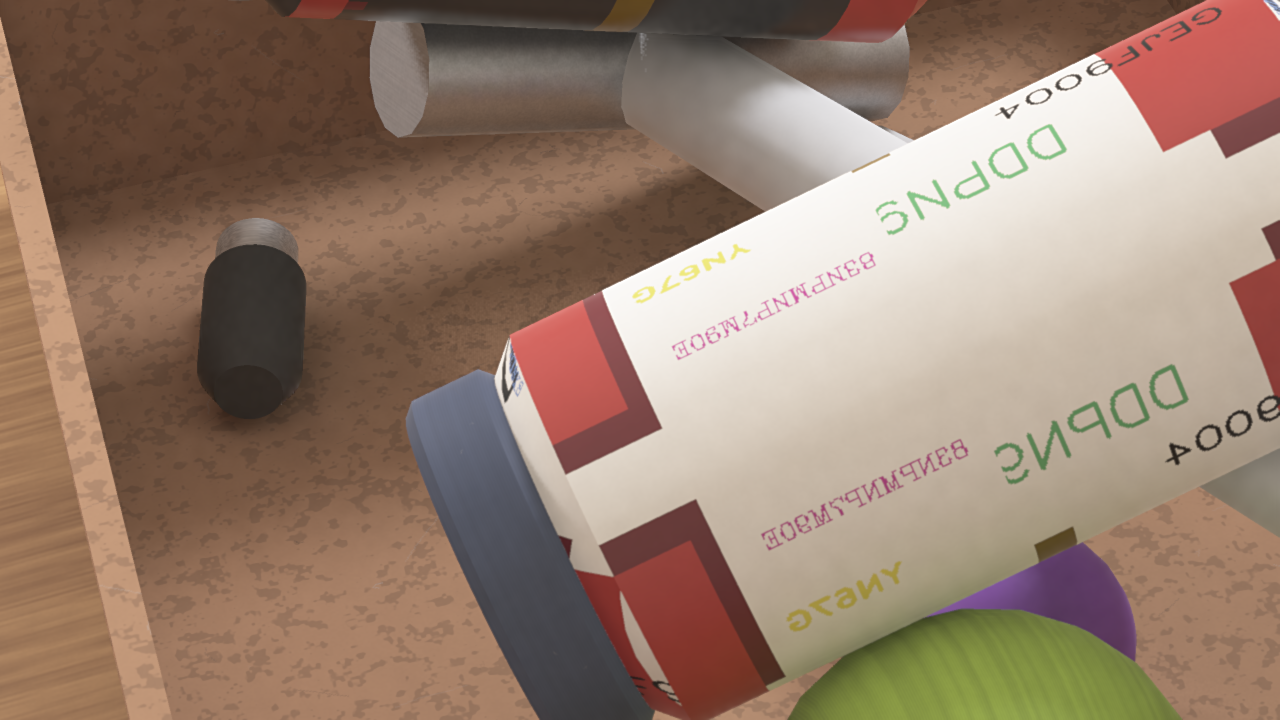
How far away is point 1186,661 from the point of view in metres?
0.695

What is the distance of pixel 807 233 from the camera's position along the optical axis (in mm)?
587

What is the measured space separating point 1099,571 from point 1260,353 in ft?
0.307

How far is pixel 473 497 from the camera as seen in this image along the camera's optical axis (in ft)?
1.902

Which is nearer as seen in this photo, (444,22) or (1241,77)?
(1241,77)

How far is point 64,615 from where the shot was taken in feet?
2.410

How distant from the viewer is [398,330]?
790 mm

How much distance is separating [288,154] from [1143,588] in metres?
0.228

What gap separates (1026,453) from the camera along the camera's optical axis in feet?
1.890

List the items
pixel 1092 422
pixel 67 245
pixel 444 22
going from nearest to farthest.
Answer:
pixel 1092 422 < pixel 444 22 < pixel 67 245

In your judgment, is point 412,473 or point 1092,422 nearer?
point 1092,422

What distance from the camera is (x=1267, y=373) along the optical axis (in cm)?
57.8

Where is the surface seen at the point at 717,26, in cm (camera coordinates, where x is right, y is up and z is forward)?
(1.5, 6.4, 75.3)

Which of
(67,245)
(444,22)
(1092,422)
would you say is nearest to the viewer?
(1092,422)

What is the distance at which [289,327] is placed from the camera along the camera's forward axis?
2.517 ft

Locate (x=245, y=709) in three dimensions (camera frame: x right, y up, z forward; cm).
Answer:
(-7.1, -6.3, 70.6)

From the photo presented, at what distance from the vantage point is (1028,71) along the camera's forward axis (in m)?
0.843

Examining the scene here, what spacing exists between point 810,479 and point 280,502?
0.201m

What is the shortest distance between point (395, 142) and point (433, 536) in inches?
5.16

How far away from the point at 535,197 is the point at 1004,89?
10.4 centimetres

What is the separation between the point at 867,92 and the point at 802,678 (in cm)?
15.6

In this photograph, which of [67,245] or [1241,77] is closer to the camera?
[1241,77]

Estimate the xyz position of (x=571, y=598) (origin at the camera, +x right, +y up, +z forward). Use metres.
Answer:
(-0.010, -0.035, 0.577)
